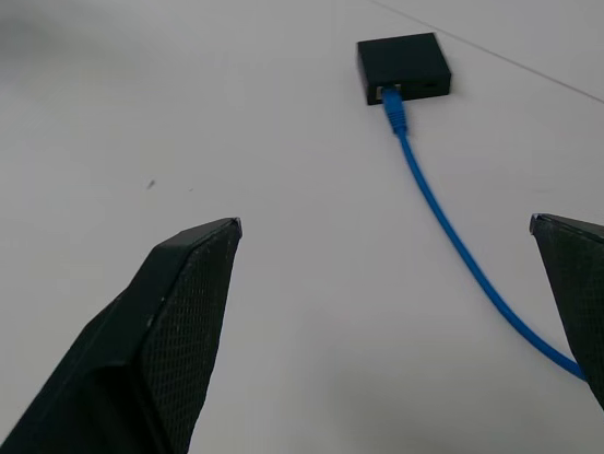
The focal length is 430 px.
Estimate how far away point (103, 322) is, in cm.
6.2
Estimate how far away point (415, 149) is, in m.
0.250
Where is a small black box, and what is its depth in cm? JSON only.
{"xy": [409, 62], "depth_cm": 27.5}
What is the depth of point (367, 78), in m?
0.267
